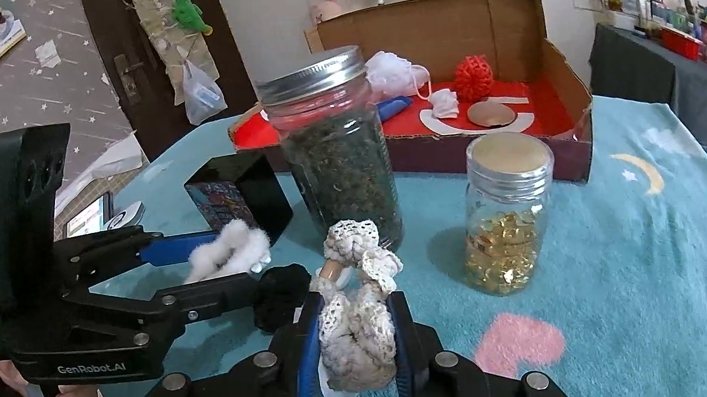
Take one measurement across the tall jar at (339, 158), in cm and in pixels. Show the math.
Actual size ≈ 5.3 cm
Edges: (294, 177), (384, 140)
Size in the image = √((384 - 294)² + (177 - 140)²) = 97 px
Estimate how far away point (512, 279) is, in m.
0.143
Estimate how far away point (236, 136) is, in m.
0.321
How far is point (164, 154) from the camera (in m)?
0.601
